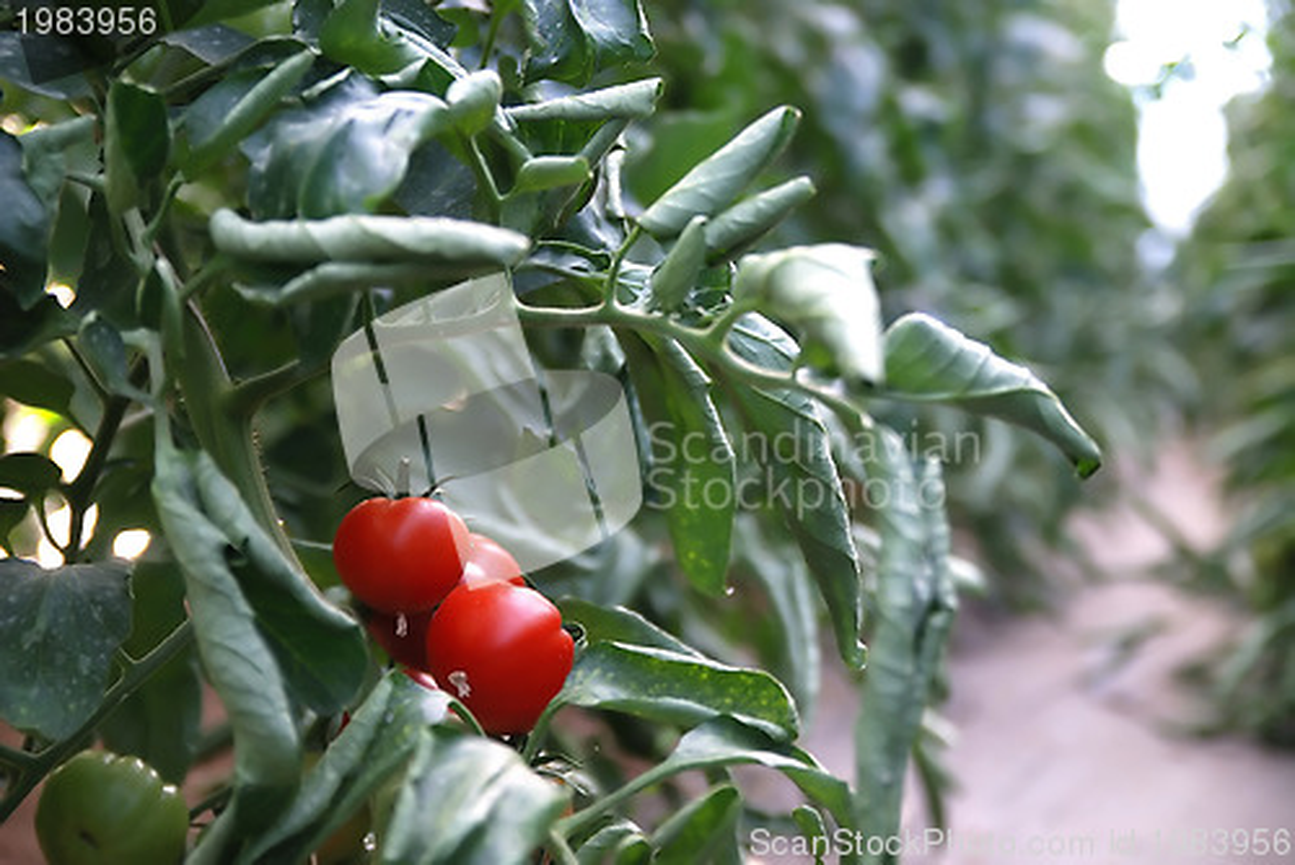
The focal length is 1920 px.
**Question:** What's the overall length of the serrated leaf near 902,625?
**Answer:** In real life, the serrated leaf near 902,625 is about 12 cm long.

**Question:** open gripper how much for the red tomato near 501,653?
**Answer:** The physical width of the red tomato near 501,653 comes out to 5 cm.

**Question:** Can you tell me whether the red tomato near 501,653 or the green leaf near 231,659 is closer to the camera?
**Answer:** Between the red tomato near 501,653 and the green leaf near 231,659, the one that comes first in depth is the green leaf.

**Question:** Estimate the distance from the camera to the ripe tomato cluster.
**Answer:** The depth of the ripe tomato cluster is 67 cm.

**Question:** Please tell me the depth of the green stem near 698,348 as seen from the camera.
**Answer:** The camera sees the green stem near 698,348 at a depth of 62 cm.

